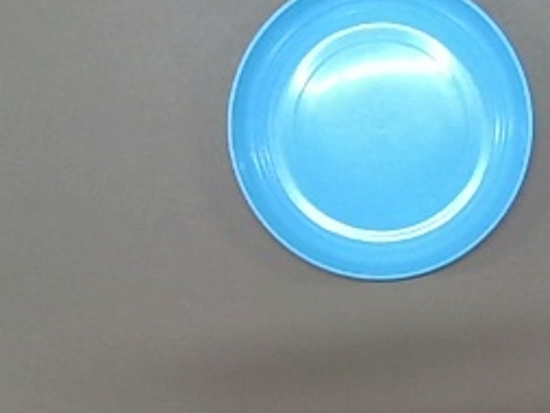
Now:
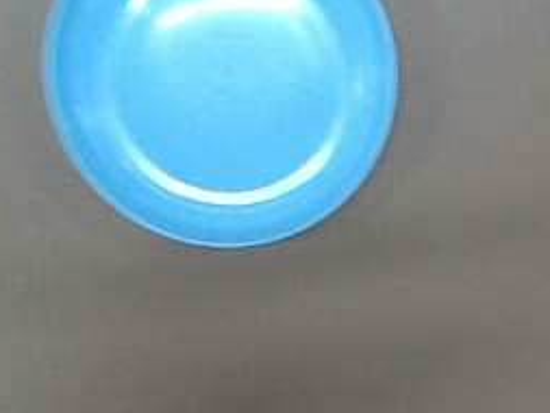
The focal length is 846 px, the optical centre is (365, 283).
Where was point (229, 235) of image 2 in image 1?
[376, 269]
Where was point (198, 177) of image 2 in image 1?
[351, 216]
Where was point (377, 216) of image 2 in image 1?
[510, 256]
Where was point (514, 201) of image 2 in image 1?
out of view
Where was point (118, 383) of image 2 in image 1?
[269, 402]
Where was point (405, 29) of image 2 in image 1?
[540, 87]
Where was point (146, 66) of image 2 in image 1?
[311, 118]
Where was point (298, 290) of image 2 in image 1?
[436, 322]
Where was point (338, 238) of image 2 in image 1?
[473, 275]
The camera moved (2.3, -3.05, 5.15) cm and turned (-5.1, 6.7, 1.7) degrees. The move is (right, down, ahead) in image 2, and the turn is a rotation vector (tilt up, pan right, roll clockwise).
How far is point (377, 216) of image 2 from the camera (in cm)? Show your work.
Match in image 1: (510, 256)
Lens distortion: small
Corrected for the turn = (510, 256) rotated by (5.1, -6.7, -1.7) degrees = (408, 178)
Disparity in y = 178 - 216 = -38 px
Pixels from centre = 178 - 283 = -105 px
Depth = (focal length · move down - pixels from centre · move ahead) / disparity = (846 · (-3.05) - (-105) · 5.15) / (-38) = (-2580.3 - (-540.75)) / (-38) = -2039.55 / (-38) = 53.7 cm
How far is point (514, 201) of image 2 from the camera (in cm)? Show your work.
Match in image 1: out of view, so can't triangulate
Depth ≈ 53.8 cm
